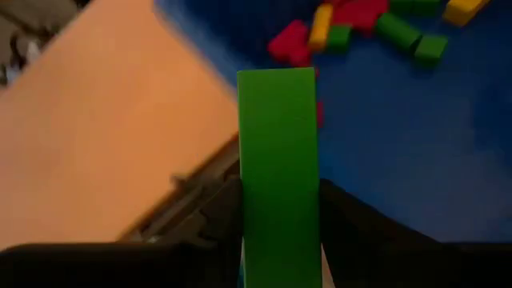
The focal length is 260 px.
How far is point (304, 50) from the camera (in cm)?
39.1
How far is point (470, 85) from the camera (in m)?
0.329
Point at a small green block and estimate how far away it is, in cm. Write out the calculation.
Location: (338, 38)
Edges: (339, 26), (339, 51)
Size in the image = 51 - 26 = 25 px
Physical size ~ 3.7 cm
Depth = focal length * physical size / size in the image = 260 * 3.7 / 25 = 38.5 cm
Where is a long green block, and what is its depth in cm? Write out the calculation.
Location: (276, 90)
Edges: (241, 180), (317, 177)
Size in the image = sqrt((317 - 241)**2 + (180 - 177)**2) = 76 px
Physical size ~ 2.8 cm
Depth = focal length * physical size / size in the image = 260 * 2.8 / 76 = 9.6 cm
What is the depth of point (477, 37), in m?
0.340
